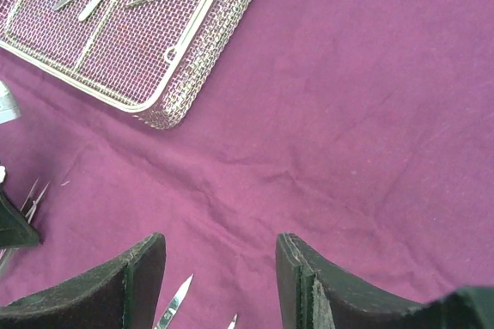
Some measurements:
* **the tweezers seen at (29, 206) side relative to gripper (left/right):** left
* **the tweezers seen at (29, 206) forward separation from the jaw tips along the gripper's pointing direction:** 168 mm
